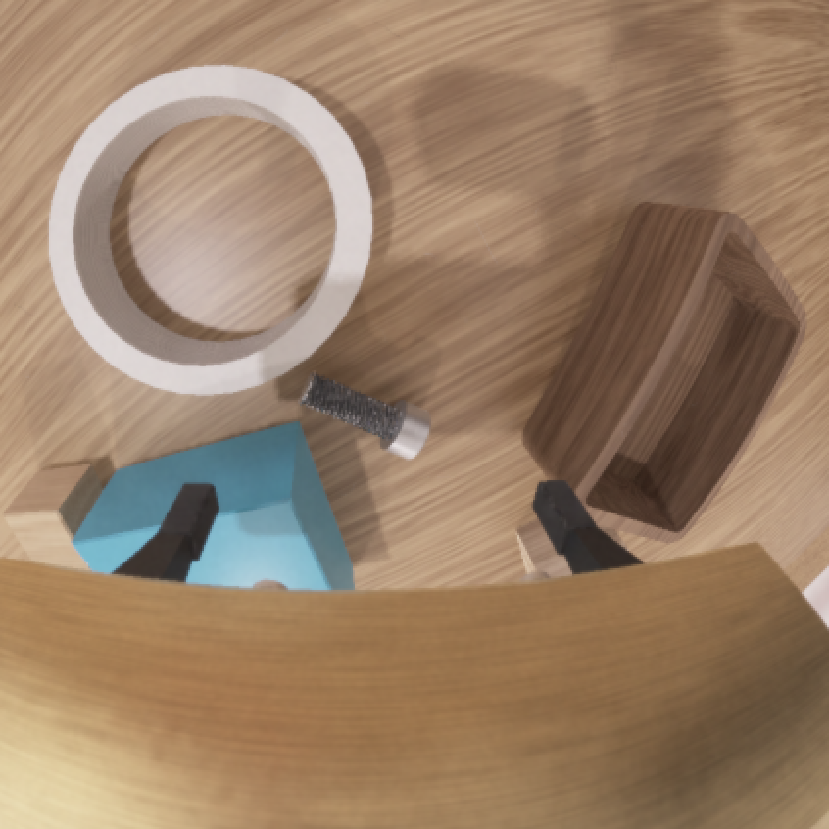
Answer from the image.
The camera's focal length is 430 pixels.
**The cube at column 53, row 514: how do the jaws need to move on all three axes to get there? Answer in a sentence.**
117 millimeters to the left, 24 millimeters down and 17 millimeters forward to get there.

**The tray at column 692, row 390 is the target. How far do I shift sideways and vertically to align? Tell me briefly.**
About 149 millimeters to the right and 9 millimeters up.

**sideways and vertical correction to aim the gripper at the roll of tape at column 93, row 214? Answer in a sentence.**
You'd go 85 millimeters to the left and 74 millimeters up.

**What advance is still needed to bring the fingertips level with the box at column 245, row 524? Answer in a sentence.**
That'd be 7 millimeters.

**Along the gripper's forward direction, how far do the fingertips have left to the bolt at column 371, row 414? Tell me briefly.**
Approximately 42 millimeters.

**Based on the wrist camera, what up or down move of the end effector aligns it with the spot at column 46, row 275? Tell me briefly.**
A correction of 58 millimeters up.

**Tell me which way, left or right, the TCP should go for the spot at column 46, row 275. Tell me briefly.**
My answer: left.

